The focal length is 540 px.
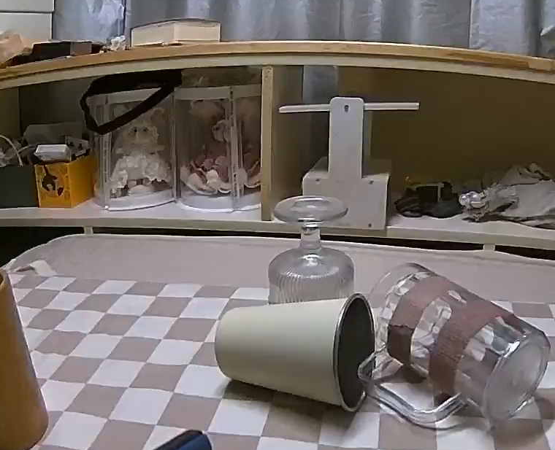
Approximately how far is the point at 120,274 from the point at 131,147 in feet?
1.183

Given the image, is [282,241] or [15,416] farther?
[282,241]

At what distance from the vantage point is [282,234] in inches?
34.51

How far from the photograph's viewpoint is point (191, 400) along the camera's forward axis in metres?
0.396

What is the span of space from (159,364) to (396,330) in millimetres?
201

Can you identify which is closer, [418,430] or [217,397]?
[418,430]

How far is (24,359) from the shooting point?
1.149 ft

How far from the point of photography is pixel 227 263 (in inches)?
27.97

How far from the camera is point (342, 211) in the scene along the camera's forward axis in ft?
1.414

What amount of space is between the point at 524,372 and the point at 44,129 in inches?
40.93

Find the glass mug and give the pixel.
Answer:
(464, 352)

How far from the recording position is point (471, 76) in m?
0.960

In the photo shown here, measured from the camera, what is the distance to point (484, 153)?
0.990 m

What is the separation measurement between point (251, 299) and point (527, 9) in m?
0.829

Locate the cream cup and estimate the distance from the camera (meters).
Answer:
(289, 352), 0.361 meters

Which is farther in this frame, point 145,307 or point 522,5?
point 522,5

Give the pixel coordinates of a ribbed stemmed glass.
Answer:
(311, 257)

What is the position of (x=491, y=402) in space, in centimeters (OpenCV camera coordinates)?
(14.0, 11.7, 32.7)

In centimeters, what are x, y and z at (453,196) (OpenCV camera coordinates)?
(29.6, -5.2, 89.2)

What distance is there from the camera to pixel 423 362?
14.46 inches
